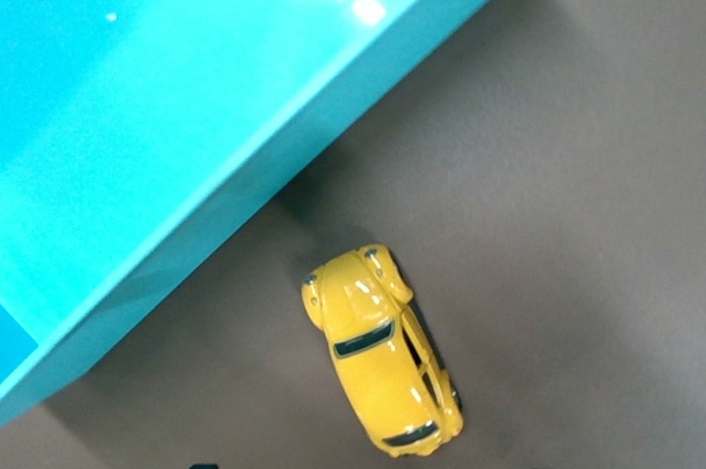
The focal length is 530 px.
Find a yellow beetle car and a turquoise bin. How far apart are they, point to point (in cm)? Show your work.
Yellow beetle car: at (357, 297), depth ≈ 23.8 cm
Turquoise bin: at (128, 87), depth ≈ 24.8 cm
Offset in the image plane ≈ 14.9 cm
Depth offset = 24.8 - 23.8 = 1.0 cm
Total distance = sqrt(offset in the image plane^2 + depth offset^2) = sqrt(14.9^2 + 1.0^2) = 14.9 cm
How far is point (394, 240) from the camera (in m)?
0.256
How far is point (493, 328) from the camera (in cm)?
26.0
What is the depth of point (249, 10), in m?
0.236
